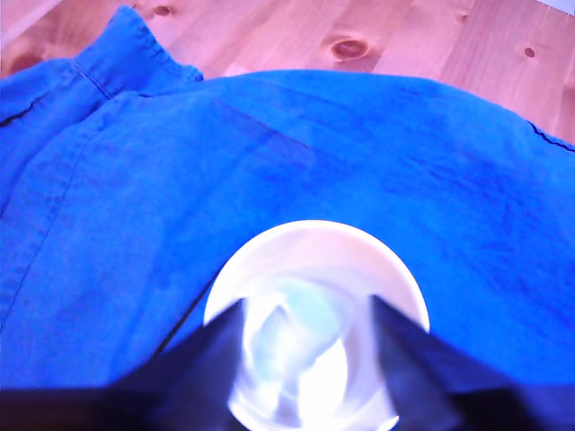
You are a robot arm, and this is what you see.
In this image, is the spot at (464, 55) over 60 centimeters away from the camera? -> No
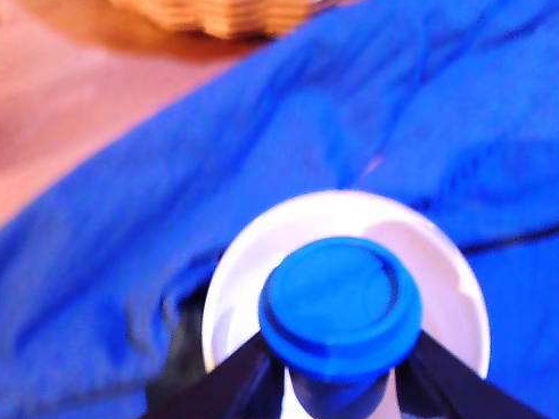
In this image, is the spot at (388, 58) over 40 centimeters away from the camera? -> No
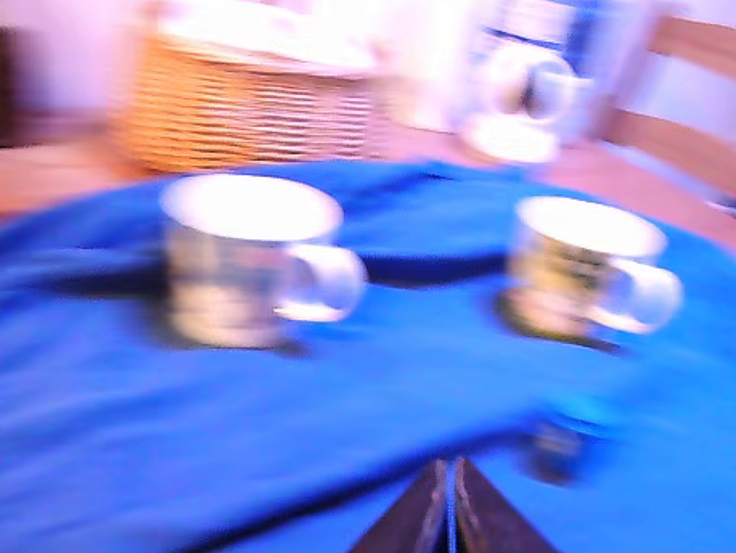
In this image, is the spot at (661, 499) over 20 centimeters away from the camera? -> Yes
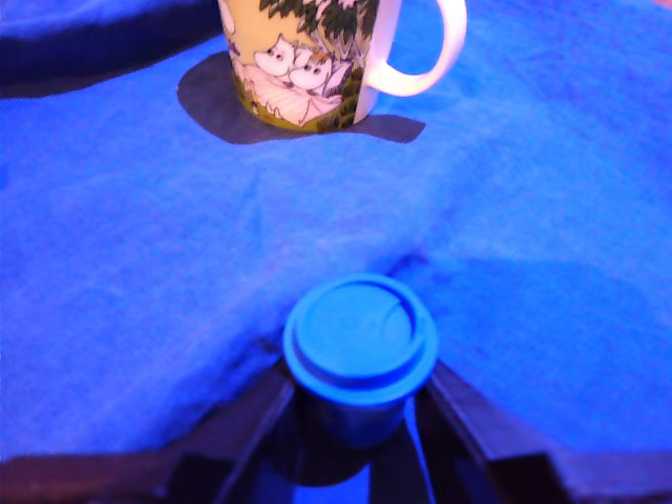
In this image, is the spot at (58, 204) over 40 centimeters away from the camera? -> No
